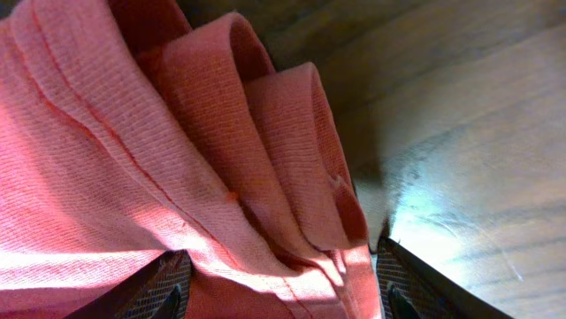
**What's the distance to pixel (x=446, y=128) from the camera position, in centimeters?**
Roughly 7.0 centimeters.

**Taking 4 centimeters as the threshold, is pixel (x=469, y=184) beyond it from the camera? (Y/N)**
Y.

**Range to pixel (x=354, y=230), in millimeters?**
Roughly 82 millimeters.

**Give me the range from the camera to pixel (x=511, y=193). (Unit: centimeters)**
Roughly 8.2 centimeters.

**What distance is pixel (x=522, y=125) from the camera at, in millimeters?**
Roughly 69 millimeters.

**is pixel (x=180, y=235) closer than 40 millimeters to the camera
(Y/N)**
N.

